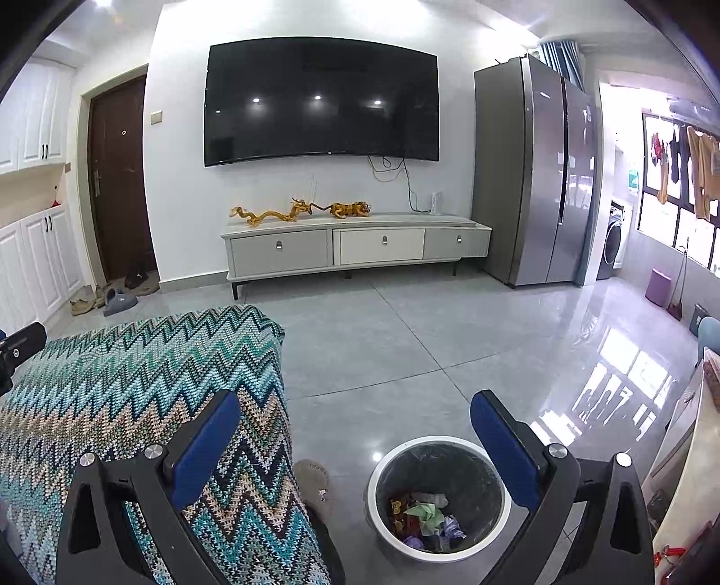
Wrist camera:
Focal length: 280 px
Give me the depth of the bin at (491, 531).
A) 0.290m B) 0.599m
A
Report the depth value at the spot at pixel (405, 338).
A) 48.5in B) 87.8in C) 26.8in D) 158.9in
A
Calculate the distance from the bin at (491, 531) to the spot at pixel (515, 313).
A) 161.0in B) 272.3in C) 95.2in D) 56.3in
D
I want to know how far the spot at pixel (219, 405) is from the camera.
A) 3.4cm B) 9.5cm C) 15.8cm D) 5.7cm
B
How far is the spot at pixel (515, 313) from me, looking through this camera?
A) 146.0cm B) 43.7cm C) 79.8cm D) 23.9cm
A
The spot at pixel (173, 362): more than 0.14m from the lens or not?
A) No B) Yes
B
